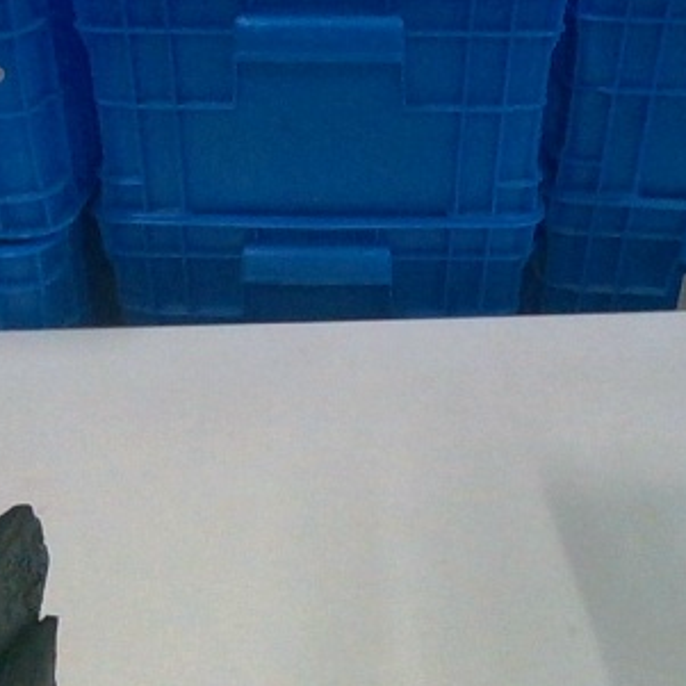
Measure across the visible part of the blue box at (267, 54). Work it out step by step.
Physical size: about 28.6 cm
Edges: (92, 54), (548, 54)
Apparent size = 548 - 92 = 456 px
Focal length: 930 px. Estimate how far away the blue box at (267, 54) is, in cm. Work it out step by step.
Depth = focal length * physical size / apparent size = 930 * 28.6 / 456 = 58.3 cm
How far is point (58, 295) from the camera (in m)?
0.618
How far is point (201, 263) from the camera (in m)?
0.647
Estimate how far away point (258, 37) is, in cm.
55.2
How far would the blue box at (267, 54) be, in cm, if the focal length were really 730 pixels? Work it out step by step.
Depth = focal length * physical size / apparent size = 730 * 28.6 / 456 = 45.8 cm
